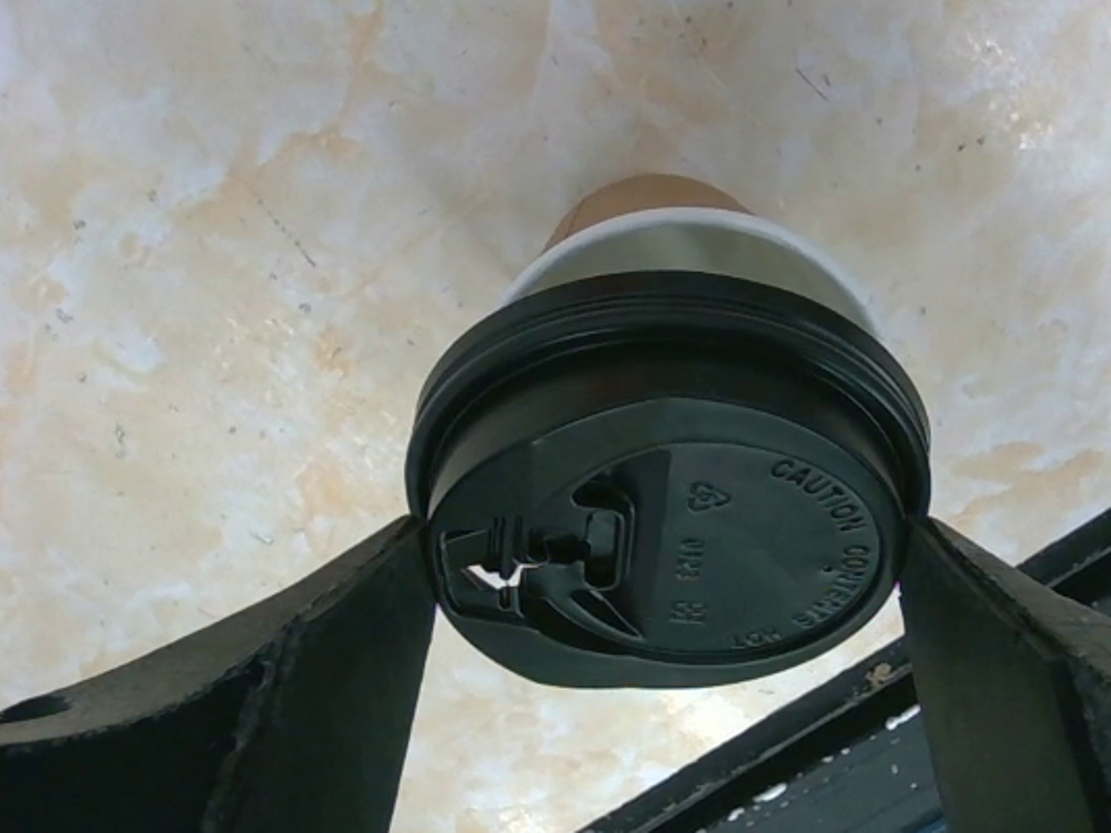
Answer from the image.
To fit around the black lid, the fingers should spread 81 mm.
